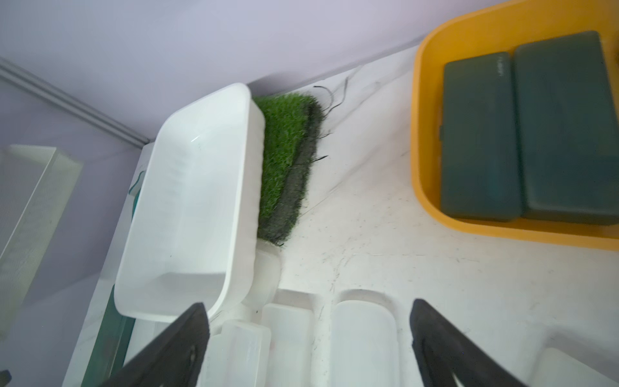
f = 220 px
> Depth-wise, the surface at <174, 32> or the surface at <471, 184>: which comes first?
surface at <471, 184>
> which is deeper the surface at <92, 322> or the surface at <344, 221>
surface at <92, 322>
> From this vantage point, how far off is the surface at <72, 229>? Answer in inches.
21.8
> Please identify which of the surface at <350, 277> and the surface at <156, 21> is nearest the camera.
surface at <350, 277>
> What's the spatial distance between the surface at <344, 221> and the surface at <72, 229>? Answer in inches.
27.5
